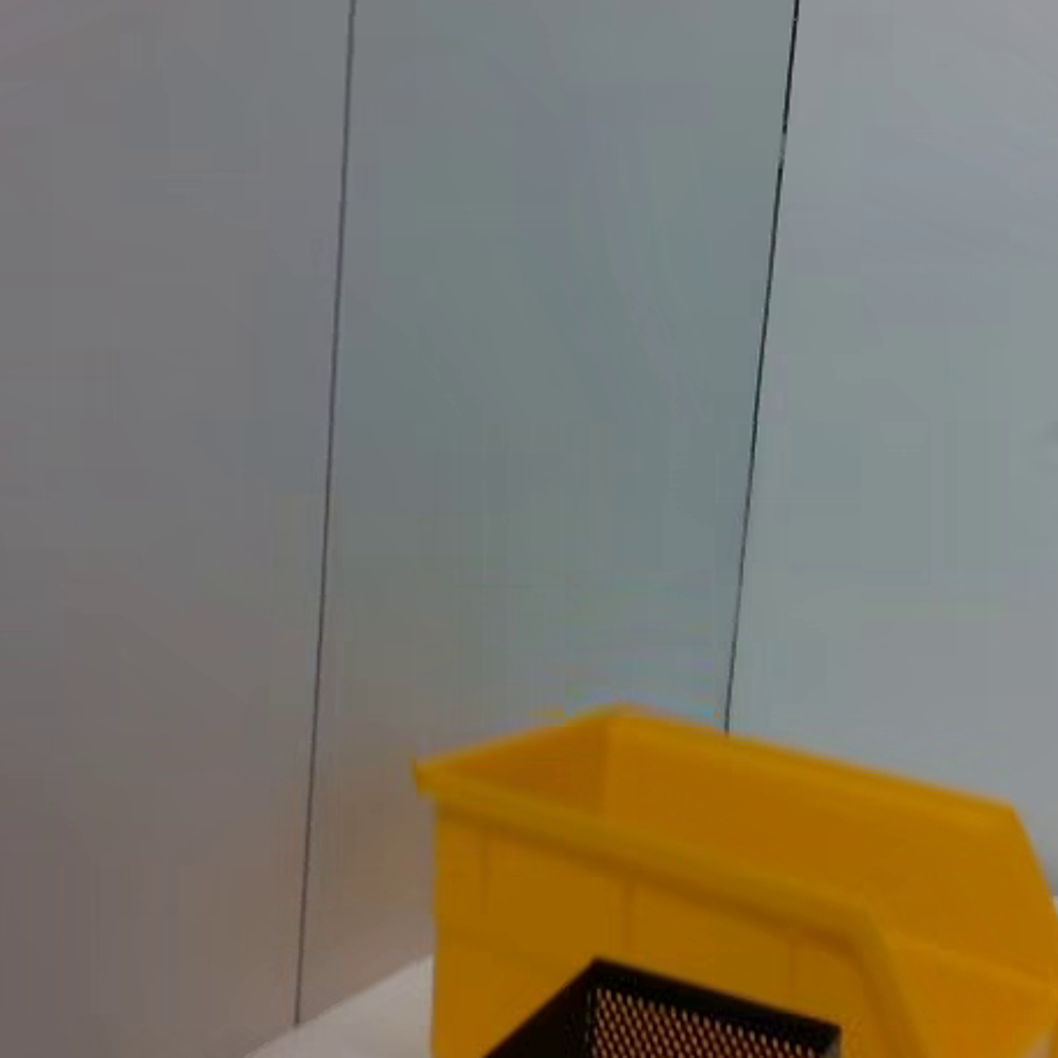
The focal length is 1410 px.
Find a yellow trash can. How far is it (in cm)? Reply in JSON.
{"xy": [748, 892], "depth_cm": 45.7}
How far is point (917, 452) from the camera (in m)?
0.852
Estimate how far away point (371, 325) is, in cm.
56.0
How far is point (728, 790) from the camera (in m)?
0.606
